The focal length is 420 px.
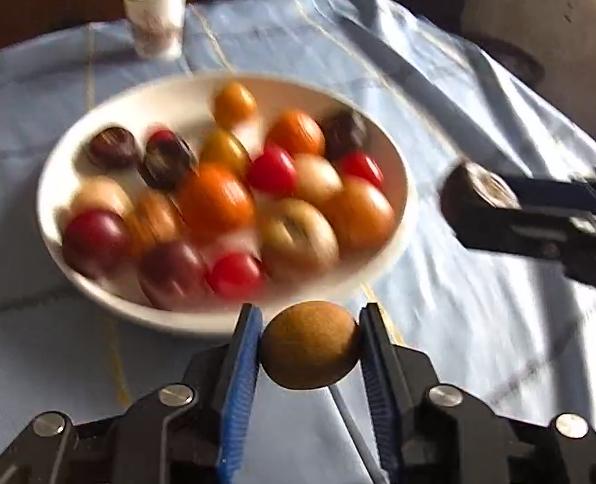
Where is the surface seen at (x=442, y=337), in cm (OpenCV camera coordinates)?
(8.8, 6.0, 24.4)

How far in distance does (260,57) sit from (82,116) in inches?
8.49

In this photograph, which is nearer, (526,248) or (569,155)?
(526,248)

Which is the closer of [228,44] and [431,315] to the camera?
[431,315]

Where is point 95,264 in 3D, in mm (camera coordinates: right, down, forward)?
(-107, 13, 205)

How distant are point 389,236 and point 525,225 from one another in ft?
0.392

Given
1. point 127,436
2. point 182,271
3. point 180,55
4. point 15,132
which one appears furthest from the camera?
point 180,55

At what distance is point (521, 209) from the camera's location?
13.7 cm

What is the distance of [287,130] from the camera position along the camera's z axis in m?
0.285

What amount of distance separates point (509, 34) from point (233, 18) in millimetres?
1342

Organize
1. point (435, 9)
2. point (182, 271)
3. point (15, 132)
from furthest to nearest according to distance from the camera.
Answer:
point (435, 9) > point (15, 132) > point (182, 271)

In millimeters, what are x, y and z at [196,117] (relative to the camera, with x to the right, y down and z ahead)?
(-88, -106, 346)

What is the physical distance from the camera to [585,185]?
15.9cm

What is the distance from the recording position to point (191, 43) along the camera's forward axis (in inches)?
18.25

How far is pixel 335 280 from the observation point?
235mm

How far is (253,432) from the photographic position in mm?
198

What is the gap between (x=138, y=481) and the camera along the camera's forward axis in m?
0.058

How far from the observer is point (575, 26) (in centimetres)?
110.6

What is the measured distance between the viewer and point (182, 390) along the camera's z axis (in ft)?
0.277

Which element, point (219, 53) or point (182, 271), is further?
point (219, 53)

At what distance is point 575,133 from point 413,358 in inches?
17.44

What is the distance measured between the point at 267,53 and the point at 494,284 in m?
0.362

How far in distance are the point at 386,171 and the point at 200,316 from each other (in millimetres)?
170
